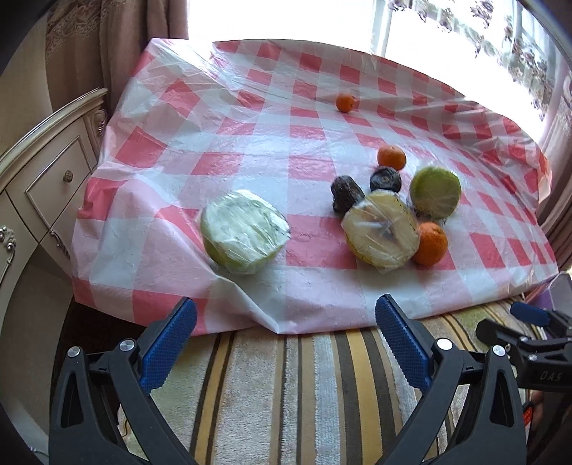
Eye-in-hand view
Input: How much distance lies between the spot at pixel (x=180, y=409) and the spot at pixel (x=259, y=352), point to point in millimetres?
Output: Best guess: 62 millimeters.
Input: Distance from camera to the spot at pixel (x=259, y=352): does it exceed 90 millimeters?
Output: Yes.
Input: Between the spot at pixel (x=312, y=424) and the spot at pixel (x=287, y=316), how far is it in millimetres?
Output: I'd say 71 millimeters.
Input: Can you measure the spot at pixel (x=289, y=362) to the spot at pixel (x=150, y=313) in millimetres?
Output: ~89 millimeters
